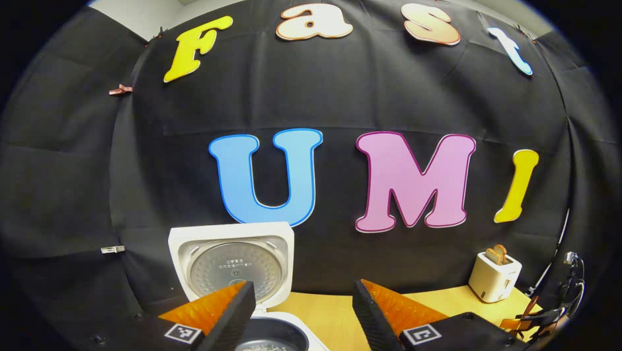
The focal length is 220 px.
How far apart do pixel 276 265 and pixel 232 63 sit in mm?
655

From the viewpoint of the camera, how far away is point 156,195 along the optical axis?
2.113 feet

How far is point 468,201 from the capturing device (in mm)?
488

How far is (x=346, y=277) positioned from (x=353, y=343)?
0.882ft

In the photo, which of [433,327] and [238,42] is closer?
[433,327]

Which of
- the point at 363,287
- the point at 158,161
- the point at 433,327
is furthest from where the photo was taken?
the point at 158,161

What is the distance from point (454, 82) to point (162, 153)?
96.1 centimetres

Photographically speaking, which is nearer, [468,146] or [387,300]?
[387,300]

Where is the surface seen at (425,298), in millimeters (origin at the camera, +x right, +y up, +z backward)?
(430, -503, -572)

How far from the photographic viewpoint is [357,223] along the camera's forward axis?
0.552 m

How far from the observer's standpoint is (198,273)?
1.057 ft

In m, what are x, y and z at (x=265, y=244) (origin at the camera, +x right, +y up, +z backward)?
(-0.086, -0.147, -0.373)

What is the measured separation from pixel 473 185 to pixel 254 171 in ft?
2.068

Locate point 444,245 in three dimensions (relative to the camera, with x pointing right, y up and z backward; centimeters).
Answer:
(43.0, -24.4, -54.5)

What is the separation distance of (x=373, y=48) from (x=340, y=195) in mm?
472

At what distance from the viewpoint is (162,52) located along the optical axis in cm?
58.9

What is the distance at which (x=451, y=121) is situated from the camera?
45.4cm

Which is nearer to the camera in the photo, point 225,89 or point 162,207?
point 225,89

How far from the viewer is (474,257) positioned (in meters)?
0.533

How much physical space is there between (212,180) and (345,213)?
40.9 centimetres

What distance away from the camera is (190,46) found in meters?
0.566

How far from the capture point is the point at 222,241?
0.332 metres

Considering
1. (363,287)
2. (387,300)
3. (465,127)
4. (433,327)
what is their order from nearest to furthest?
(433,327) < (387,300) < (363,287) < (465,127)
